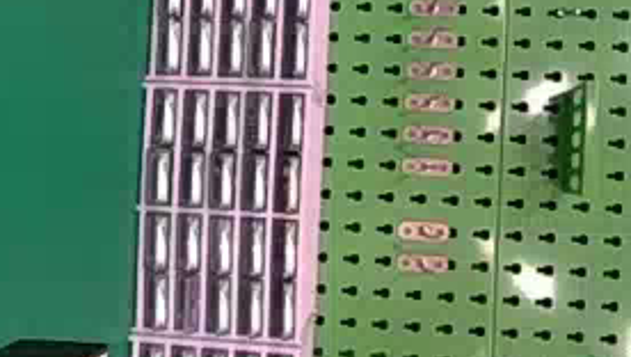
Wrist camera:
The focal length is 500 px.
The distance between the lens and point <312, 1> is 0.63 m.
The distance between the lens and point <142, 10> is 0.64 m.
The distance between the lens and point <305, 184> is 0.64 m.
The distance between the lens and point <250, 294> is 0.64 m.
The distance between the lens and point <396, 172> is 0.76 m.
